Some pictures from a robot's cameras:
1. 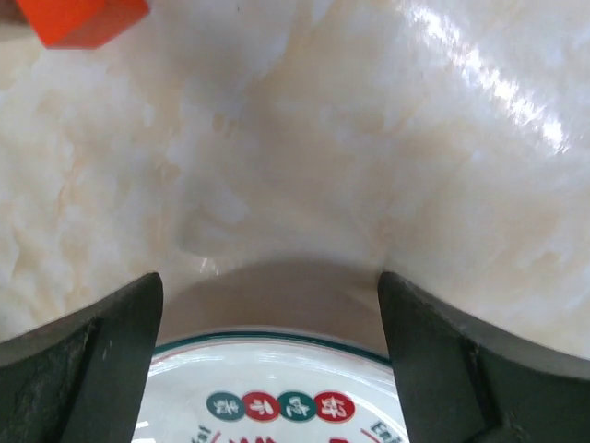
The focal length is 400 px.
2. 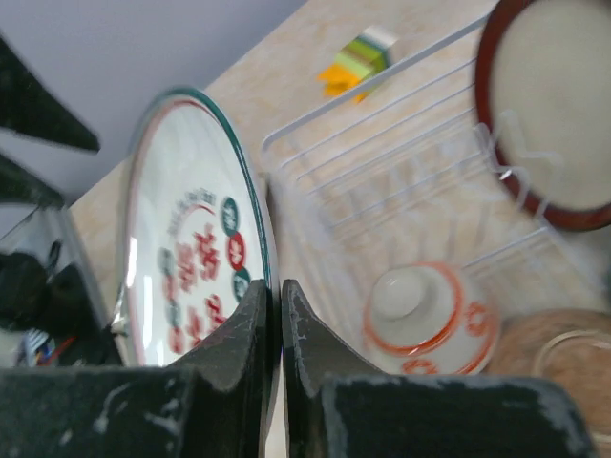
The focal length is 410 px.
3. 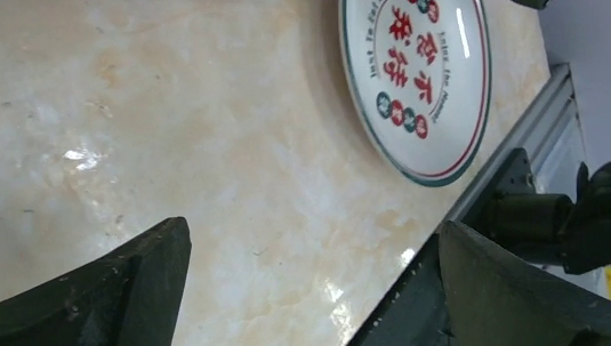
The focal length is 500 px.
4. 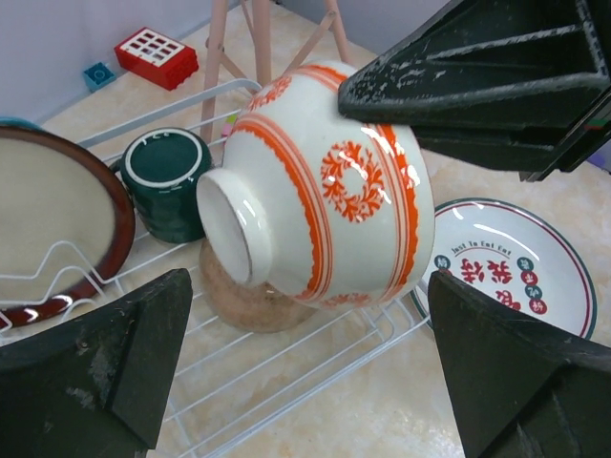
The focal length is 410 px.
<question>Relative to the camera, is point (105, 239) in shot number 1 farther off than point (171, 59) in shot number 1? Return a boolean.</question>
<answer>True</answer>
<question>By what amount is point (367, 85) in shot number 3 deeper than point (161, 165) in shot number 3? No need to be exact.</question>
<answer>Approx. 4 inches</answer>
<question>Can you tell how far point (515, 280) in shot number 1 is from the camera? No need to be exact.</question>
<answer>Approx. 6 inches</answer>
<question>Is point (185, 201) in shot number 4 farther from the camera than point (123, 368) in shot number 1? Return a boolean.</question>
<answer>True</answer>
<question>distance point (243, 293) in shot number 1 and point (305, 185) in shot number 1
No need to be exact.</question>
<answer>Approx. 2 inches</answer>
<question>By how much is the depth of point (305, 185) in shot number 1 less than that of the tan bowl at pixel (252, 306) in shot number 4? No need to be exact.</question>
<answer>8 inches</answer>
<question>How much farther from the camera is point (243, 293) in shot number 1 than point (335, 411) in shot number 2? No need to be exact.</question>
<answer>5 inches</answer>
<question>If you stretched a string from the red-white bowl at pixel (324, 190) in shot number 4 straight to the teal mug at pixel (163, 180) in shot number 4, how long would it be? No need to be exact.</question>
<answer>Approx. 10 inches</answer>
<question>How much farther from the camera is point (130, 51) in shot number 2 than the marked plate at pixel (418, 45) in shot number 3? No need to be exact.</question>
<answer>13 inches</answer>
